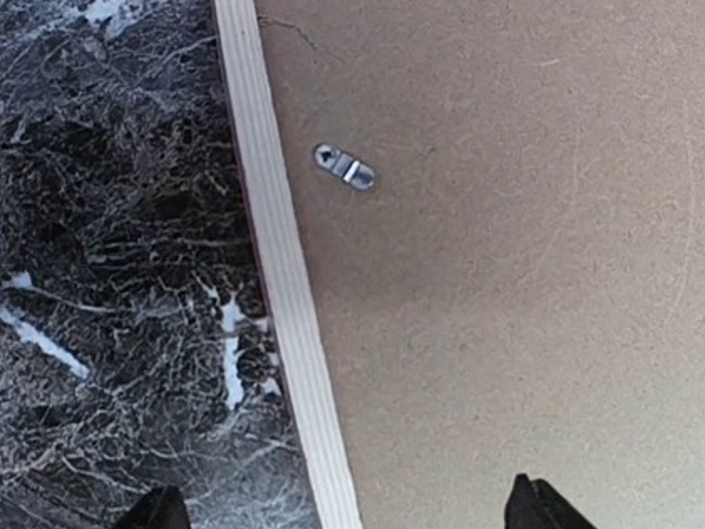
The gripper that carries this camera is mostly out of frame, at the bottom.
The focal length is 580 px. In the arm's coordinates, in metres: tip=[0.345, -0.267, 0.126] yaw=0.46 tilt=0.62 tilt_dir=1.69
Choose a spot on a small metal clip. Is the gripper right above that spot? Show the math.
Small metal clip: pixel (334, 159)
Where the gripper would land: (275, 410)
Offset right in the image ~ 0.021 m
Offset up in the image ~ 0.091 m
Image right, in the arm's axes = (cos(yaw), sin(yaw)) = (cos(0.46), sin(0.46)) = (0.896, 0.444)
Image up, in the arm's axes = (-sin(yaw), cos(yaw)) = (-0.444, 0.896)
Move = offset right * image right + offset up * image up = 0.021 * (0.896, 0.444) + 0.091 * (-0.444, 0.896) = (-0.022, 0.091) m
New position = tip + move = (0.345, -0.267) + (-0.022, 0.091) = (0.323, -0.176) m
Distance to move = sqrt((-0.022)**2 + 0.091**2) = 0.094 m
Lined up (within 0.02 m)? 0.094 >= 0.02, so no
